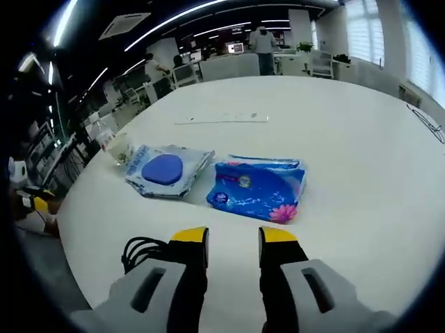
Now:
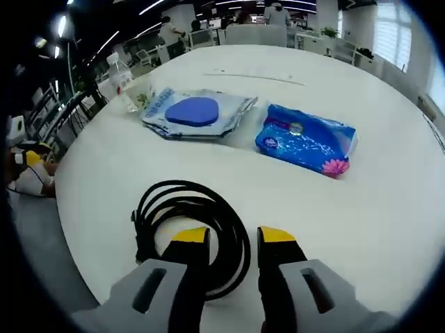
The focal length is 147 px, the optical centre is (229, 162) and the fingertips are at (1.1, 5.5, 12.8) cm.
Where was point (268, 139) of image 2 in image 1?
[219, 194]
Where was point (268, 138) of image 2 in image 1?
[219, 193]
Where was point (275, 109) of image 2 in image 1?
[223, 166]
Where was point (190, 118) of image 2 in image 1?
[160, 177]
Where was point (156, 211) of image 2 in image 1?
[137, 256]
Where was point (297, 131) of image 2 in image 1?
[246, 183]
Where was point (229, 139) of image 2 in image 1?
[189, 196]
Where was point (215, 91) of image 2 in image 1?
[181, 147]
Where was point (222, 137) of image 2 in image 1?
[181, 196]
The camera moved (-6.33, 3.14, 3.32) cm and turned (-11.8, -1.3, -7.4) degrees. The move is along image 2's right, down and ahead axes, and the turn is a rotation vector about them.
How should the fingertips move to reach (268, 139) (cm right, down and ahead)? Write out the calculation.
Match in image 1: (219, 194)
Lens distortion: small
Without the rotation = (219, 194) rotated by (11.8, 1.3, 7.4) degrees = (221, 162)
Shift in x = 221 - 268 = -47 px
Pixels from centre = 221 - 229 = -8 px
Depth = (focal length * move right - pixels from centre * move ahead) / shift = (147 * (-6.33) - (-8) * 3.32) / (-47) = (-930.51 - (-26.56)) / (-47) = -903.95 / (-47) = 19.2 cm
Right of the camera: about 5.2 cm
Down from the camera: about -3.2 cm
Offset = (right, down, depth) - fingertips = (5.2, -3.2, 19.2) - (1.1, 5.5, 12.8) = (4.1, -8.7, 6.4) cm
If I closed now, would that point be between the fingertips? no
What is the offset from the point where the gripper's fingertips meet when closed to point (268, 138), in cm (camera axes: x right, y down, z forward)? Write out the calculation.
Match in image 1: (219, 193)
Lens distortion: small
Without the rotation = (219, 193) rotated by (11.8, 1.3, 7.4) degrees = (221, 161)
Shift in x = 221 - 268 = -47 px
Pixels from centre = 221 - 229 = -8 px
Depth = (focal length * move right - pixels from centre * move ahead) / shift = (147 * (-6.33) - (-8) * 3.32) / (-47) = (-930.51 - (-26.56)) / (-47) = -903.95 / (-47) = 19.2 cm
Right of the camera: about 5.3 cm
Down from the camera: about -3.3 cm
Offset = (right, down, depth) - fingertips = (5.3, -3.3, 19.2) - (1.1, 5.5, 12.8) = (4.2, -8.8, 6.4) cm
If I closed now, would that point be between the fingertips? no
